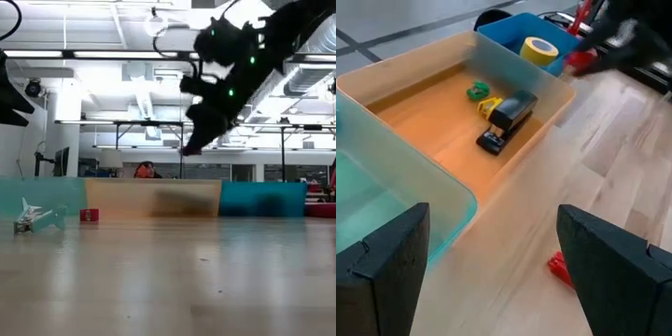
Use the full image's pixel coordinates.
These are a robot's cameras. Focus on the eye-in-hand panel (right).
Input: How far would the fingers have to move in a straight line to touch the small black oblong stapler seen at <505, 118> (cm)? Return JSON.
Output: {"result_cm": 26.2}
